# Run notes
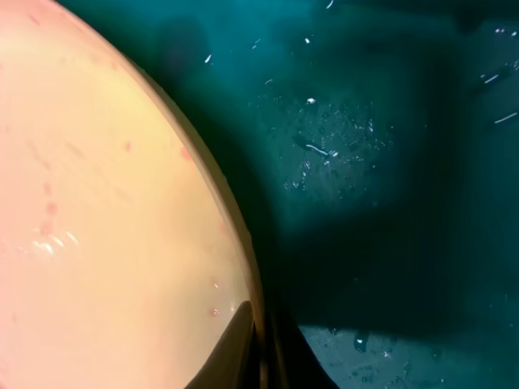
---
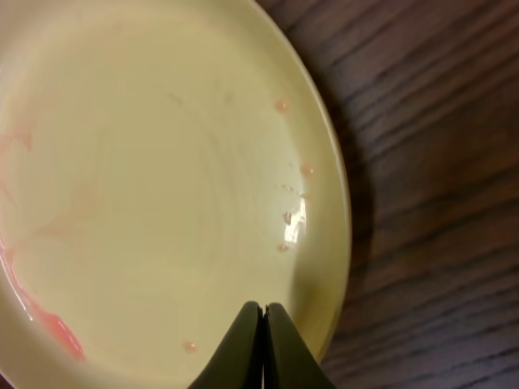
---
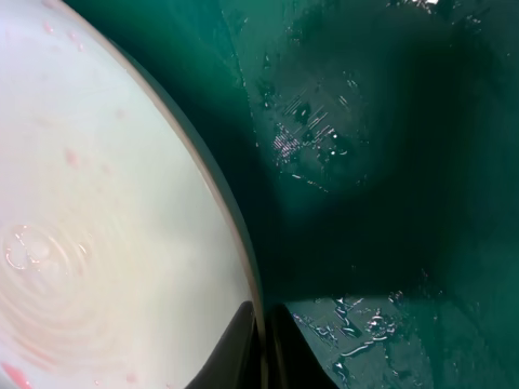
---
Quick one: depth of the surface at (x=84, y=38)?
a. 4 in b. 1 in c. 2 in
a
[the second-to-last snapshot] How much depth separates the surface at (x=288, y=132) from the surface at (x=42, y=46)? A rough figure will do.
1 in.
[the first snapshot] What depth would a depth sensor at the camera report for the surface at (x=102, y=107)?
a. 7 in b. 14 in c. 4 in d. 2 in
c
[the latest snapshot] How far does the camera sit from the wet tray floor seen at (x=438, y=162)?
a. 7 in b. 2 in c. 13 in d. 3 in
d
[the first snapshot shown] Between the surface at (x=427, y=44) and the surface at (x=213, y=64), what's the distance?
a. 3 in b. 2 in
b
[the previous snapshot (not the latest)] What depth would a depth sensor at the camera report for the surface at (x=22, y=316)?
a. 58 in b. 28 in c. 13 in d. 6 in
d
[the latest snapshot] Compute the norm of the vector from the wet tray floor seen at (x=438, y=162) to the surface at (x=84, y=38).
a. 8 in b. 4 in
b
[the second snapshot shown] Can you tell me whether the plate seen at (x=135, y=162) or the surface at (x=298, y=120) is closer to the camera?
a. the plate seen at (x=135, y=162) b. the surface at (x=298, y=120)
b
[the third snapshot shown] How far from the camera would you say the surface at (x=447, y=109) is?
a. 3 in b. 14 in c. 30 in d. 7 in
a
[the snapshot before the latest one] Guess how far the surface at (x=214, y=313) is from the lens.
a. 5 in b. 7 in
a
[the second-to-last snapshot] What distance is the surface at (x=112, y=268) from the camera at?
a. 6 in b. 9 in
a
